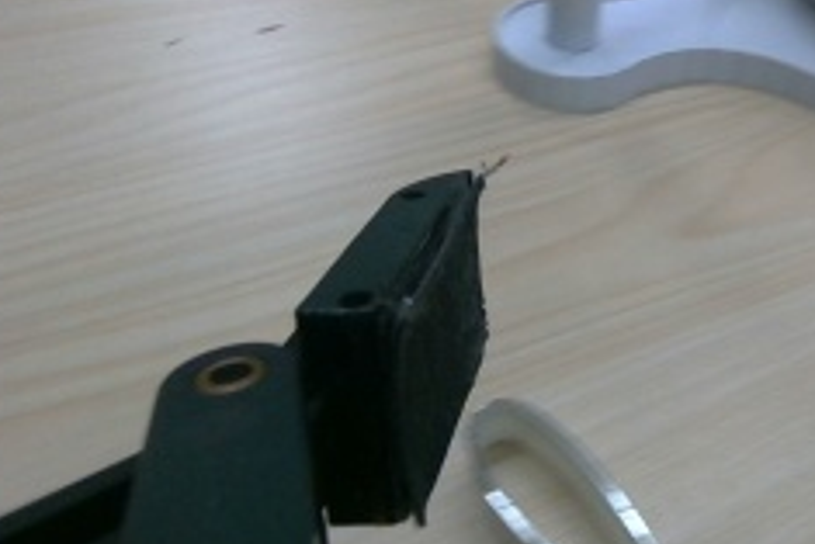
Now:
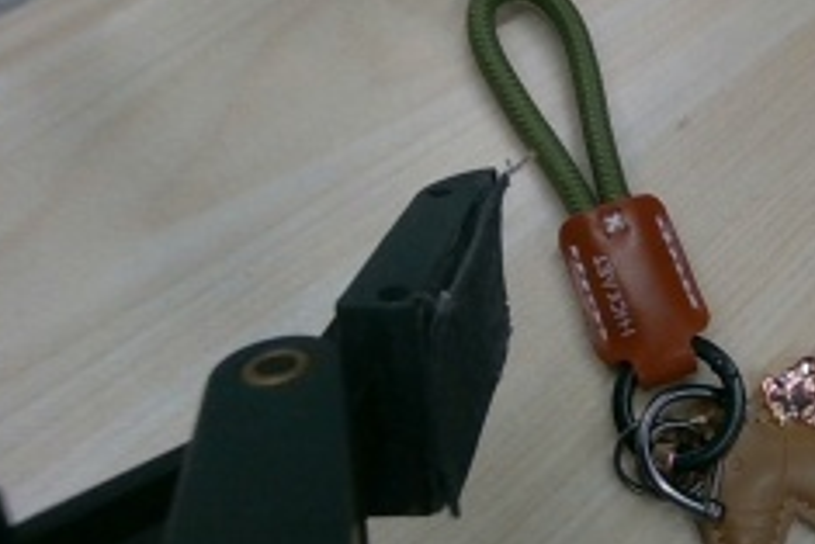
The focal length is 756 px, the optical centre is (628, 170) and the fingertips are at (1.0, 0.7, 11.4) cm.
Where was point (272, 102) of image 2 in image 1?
[758, 186]
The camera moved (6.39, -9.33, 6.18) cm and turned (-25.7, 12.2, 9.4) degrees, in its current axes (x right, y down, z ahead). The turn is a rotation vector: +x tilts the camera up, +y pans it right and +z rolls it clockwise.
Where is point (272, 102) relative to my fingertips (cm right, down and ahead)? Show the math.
In image 1: (758, 186)
Lens distortion: small
Without the rotation = (758, 186) rotated by (25.7, -12.2, -9.4) degrees = (569, -182)
Parallax in x = 569 − 272 = 297 px
Pixels from centre = 569 − 628 = -59 px
Depth = (focal length × move right − pixels from centre × move ahead) ÷ parallax = (756 × 6.39 − (-59) × 6.18) ÷ 297 = (4830.84 − (-364.62)) ÷ 297 = 5195.46 ÷ 297 = 17.5 cm
Right of the camera = (x − centre x) × depth ÷ focal length = (272 − 628) × 17.5 ÷ 756 = -8.2 cm
Down from the camera = (y − centre y) × depth ÷ focal length = (102 − 170) × 17.5 ÷ 756 = -1.6 cm
From the fingertips = (right, down, depth) − fingertips = (-8.2, -1.6, 17.5) − (1.0, 0.7, 11.4) = (-9.2, -2.3, 6.1) cm
Between the fingers? no
